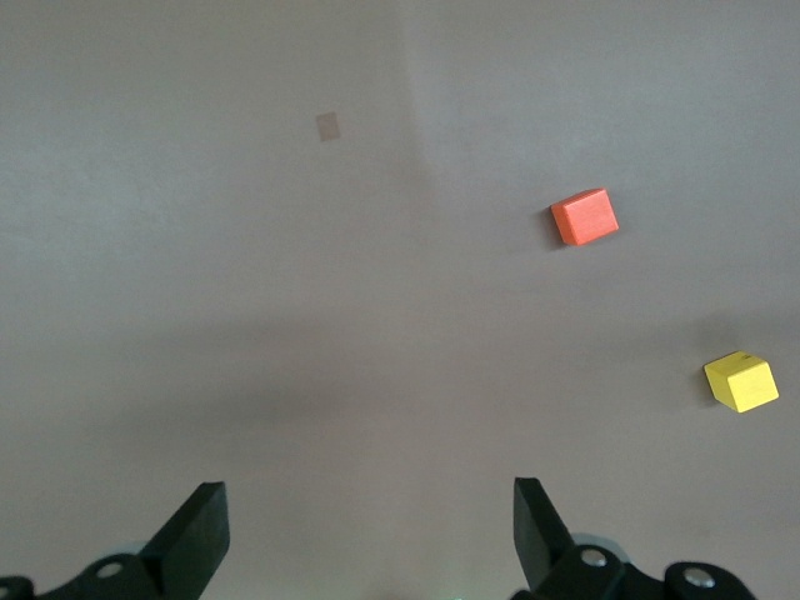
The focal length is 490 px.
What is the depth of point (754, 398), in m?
0.56
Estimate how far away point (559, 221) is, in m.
0.56
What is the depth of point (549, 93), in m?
0.55
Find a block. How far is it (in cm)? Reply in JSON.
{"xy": [740, 378], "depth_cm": 55.9}
